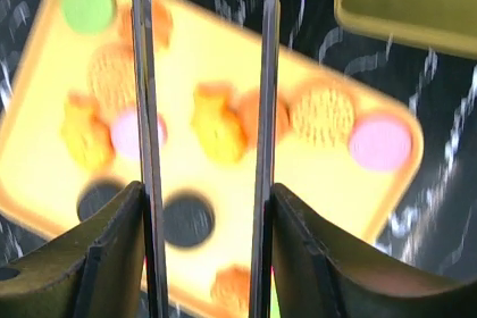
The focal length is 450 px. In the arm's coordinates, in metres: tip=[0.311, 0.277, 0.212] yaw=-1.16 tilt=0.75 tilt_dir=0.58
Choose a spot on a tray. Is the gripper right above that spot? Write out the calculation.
Tray: at (320, 187)
Where the gripper would land: (248, 128)
Offset right in the image: about 0.054 m
Offset up in the image: about -0.048 m
Image right, in the arm's axes = (cos(yaw), sin(yaw)) = (cos(-1.16), sin(-1.16)) = (0.399, -0.917)
Image up, in the arm's axes = (-sin(yaw), cos(yaw)) = (0.917, 0.399)
Move = offset right * image right + offset up * image up = 0.054 * (0.399, -0.917) + (-0.048) * (0.917, 0.399) = (-0.022, -0.069) m
Target = tip + move = (0.311, 0.277) + (-0.022, -0.069) = (0.289, 0.208) m
Length of the move = sqrt((-0.022)^2 + (-0.069)^2) = 0.072 m
Lined up (within 0.02 m)? 0.072 >= 0.02, so no
